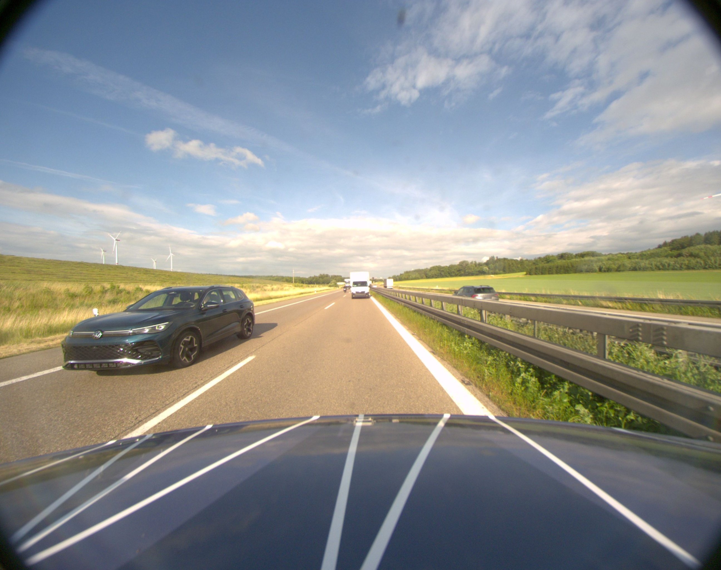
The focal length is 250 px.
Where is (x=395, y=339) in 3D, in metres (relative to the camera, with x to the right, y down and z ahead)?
(1.02, 1.55, 7.69)

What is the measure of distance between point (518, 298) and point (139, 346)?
1336 centimetres

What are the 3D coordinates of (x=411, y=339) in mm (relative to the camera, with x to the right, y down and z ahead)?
(1488, 1551, 7645)

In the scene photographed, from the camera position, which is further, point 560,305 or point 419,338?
point 560,305

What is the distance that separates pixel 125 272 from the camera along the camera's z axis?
53.9m

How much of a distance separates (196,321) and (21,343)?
933 centimetres

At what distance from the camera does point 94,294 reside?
2374cm

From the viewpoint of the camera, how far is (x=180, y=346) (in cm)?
488

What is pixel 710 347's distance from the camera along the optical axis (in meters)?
3.22

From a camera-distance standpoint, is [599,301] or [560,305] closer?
[599,301]

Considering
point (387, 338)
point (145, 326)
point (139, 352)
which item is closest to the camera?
point (139, 352)

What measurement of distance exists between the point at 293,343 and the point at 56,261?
81.0 m

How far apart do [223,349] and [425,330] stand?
5.76m

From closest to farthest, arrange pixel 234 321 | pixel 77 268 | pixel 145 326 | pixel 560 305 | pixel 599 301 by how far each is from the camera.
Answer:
pixel 145 326 → pixel 234 321 → pixel 599 301 → pixel 560 305 → pixel 77 268

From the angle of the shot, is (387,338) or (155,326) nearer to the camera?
(155,326)

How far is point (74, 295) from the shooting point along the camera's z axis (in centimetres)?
2374

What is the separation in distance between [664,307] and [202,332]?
21.4 metres

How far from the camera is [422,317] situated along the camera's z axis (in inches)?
357

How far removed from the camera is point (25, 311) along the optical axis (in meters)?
18.1

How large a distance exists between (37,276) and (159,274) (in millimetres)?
31054

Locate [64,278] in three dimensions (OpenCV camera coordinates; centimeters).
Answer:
(-4234, -136, 3611)

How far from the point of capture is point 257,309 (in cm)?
1993

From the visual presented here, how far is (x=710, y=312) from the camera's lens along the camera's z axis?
1163 centimetres
